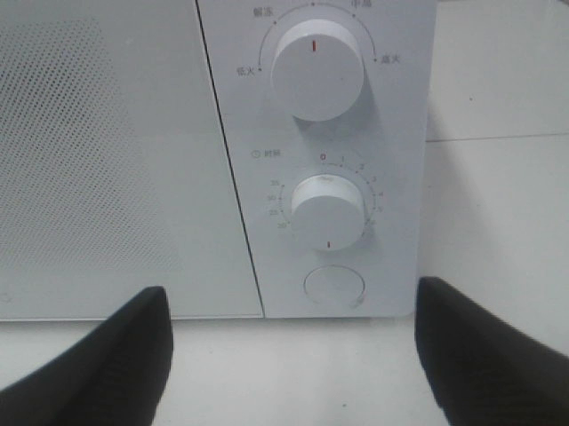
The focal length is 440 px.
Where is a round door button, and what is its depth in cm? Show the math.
Location: (333, 286)
Opposite edges: (303, 285), (363, 288)
Span in the image = sqrt((363 - 303)**2 + (288 - 285)**2) = 60 px
Real span ~ 3.5 cm
Distance = focal length * real span / span in the image = 440 * 3.5 / 60 = 25.7 cm
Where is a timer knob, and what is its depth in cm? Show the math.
Location: (328, 211)
Opposite edges: (328, 174), (328, 250)
Span in the image = 250 - 174 = 76 px
Real span ~ 3.9 cm
Distance = focal length * real span / span in the image = 440 * 3.9 / 76 = 22.6 cm
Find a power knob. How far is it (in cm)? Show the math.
Location: (317, 67)
Opposite edges: (317, 19), (317, 121)
Span in the image = 121 - 19 = 102 px
Real span ~ 3.8 cm
Distance = focal length * real span / span in the image = 440 * 3.8 / 102 = 16.4 cm
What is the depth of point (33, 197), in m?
0.241
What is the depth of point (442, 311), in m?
0.105
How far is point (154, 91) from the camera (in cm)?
20.0
